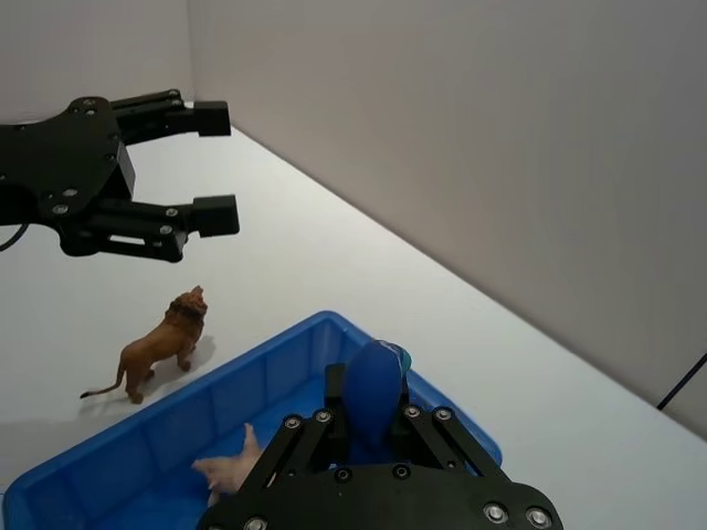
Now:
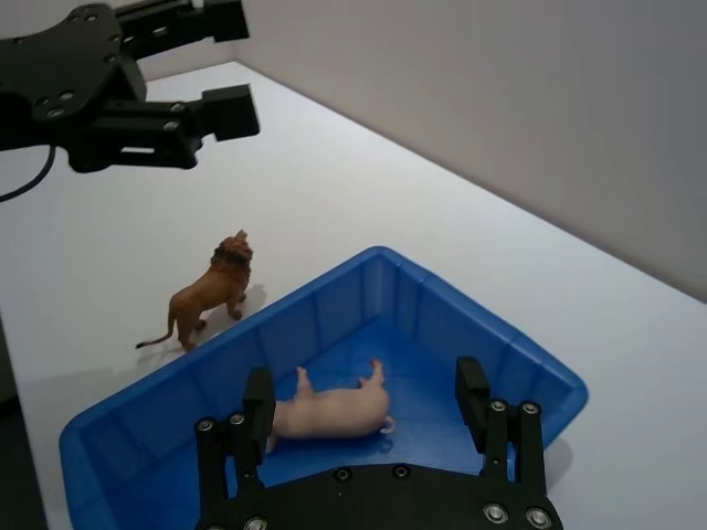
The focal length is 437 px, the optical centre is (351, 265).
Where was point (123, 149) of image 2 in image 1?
[111, 237]
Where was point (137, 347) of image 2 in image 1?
[81, 397]
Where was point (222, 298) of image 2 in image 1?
[174, 351]
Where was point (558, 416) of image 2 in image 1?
hidden
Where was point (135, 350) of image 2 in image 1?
[79, 400]
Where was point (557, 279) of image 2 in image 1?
[482, 343]
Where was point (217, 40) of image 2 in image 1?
[201, 135]
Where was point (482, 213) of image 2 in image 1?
[420, 276]
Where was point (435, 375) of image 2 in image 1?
hidden
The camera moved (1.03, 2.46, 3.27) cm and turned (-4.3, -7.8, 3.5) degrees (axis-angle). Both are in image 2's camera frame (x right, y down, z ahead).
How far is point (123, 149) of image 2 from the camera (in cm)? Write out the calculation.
In image 1: (111, 237)
Lens distortion: small
With the camera's turn undone = (111, 237) rotated by (4.3, 7.8, -3.5) degrees = (180, 219)
Shift in y = 219 - 149 = 70 px
Pixels from centre = 219 - 265 = -46 px
Depth = (focal length * move down - pixels from centre * move ahead) / shift = (437 * 2.46 - (-46) * 3.27) / 70 = (1075.02 - (-150.42)) / 70 = 1225.44 / 70 = 17.5 cm
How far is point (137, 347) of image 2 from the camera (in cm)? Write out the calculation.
In image 1: (81, 397)
Lens distortion: small
With the camera's turn undone = (81, 397) rotated by (4.3, 7.8, -3.5) degrees = (168, 367)
Shift in x = 168 - 137 = 31 px
Pixels from centre = 168 - 351 = -183 px
Depth = (focal length * move right - pixels from centre * move ahead) / shift = (437 * 1.03 - (-183) * 3.27) / 31 = (450.11 - (-598.41)) / 31 = 1048.52 / 31 = 33.8 cm
